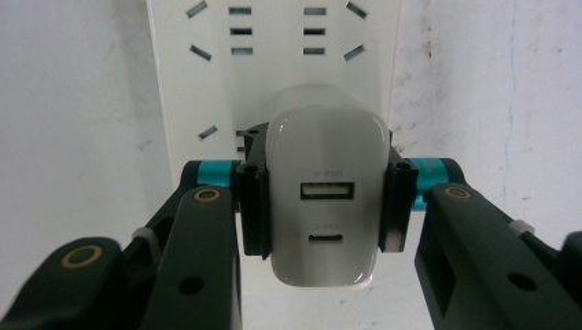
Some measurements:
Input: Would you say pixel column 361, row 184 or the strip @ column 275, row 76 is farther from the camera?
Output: The strip @ column 275, row 76.
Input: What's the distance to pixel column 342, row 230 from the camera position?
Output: 7.0 centimeters.
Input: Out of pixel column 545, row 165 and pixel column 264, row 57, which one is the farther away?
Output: Pixel column 545, row 165.
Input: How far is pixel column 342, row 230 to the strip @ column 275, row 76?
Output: 6.2 centimeters.
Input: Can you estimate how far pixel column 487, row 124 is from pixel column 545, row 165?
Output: 4.3 centimeters.
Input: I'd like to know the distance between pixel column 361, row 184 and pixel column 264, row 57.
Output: 6.2 centimeters.
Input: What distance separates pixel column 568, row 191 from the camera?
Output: 16.3 centimeters.
